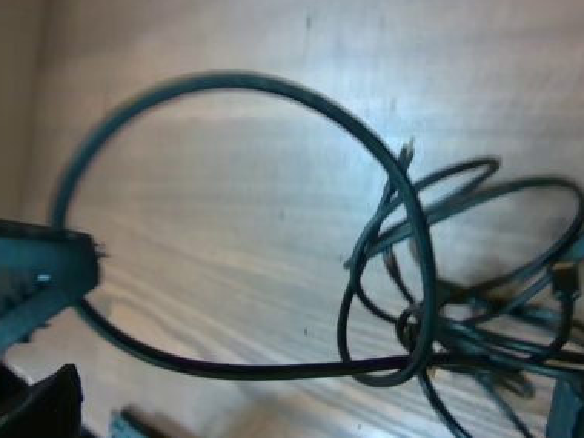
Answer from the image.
Point (82, 92) or point (463, 192): which one is farther away from the camera? point (82, 92)
Point (346, 323) or point (197, 125): which one is farther away from the camera? point (197, 125)
What distance is point (325, 20) from the camera at? around 44.9cm
Point (278, 74) is how far from the camera? around 48.4cm
the camera and point (318, 219) less than 31cm apart? (Y/N) N
Please give distance of point (82, 92) from point (463, 192). around 62.5cm
